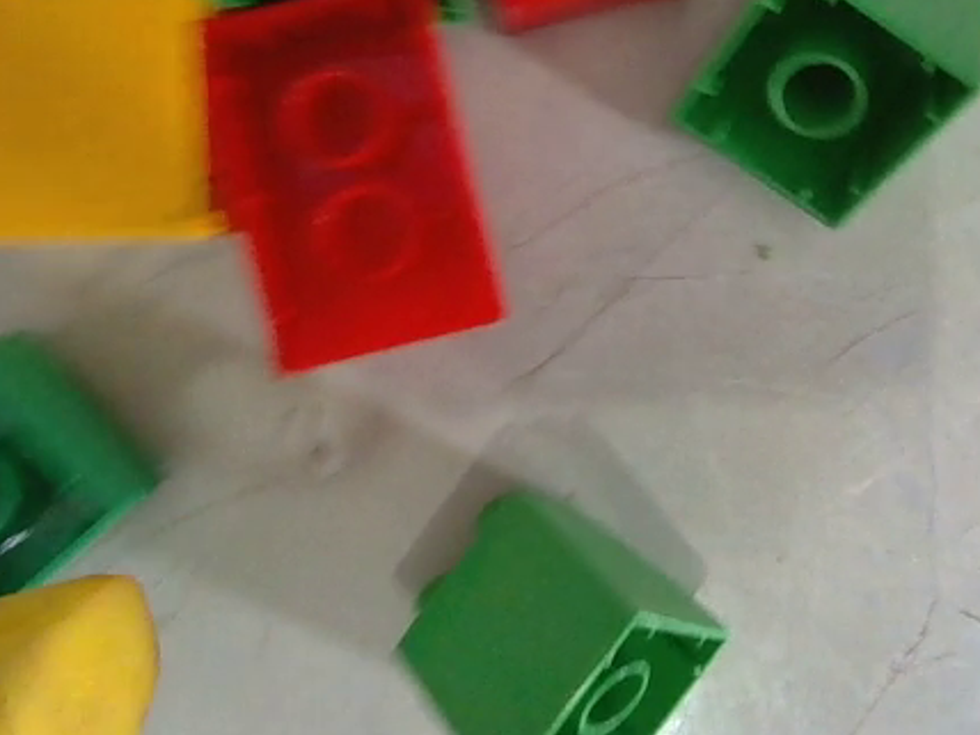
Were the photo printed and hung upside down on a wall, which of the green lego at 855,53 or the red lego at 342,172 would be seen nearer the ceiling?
The red lego
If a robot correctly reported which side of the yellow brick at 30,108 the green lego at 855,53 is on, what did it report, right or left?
Right
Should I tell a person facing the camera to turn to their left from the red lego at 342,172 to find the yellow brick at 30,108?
No
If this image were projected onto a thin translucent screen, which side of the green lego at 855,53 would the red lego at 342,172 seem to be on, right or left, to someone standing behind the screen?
Right
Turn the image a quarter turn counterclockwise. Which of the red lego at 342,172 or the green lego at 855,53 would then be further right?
The red lego
